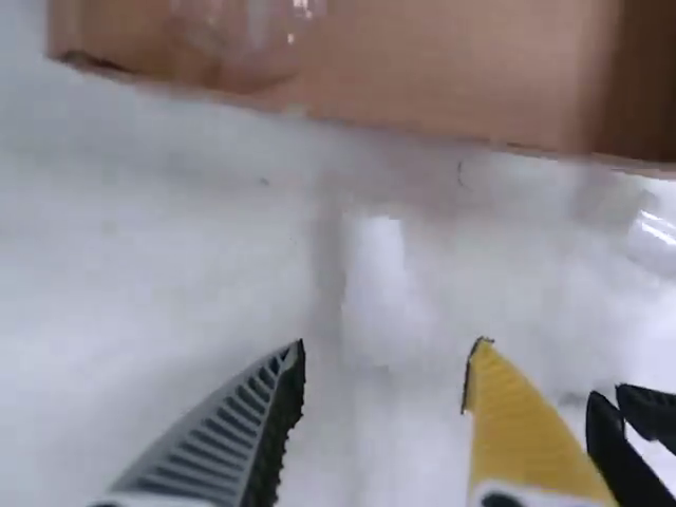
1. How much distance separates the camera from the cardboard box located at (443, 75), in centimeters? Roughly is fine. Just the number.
14
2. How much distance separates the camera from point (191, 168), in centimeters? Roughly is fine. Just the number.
14
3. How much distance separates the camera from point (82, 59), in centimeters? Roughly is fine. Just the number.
13
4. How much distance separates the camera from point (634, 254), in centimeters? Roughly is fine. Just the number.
17
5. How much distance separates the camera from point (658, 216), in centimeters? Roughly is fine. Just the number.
17
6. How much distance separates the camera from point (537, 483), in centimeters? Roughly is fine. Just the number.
8
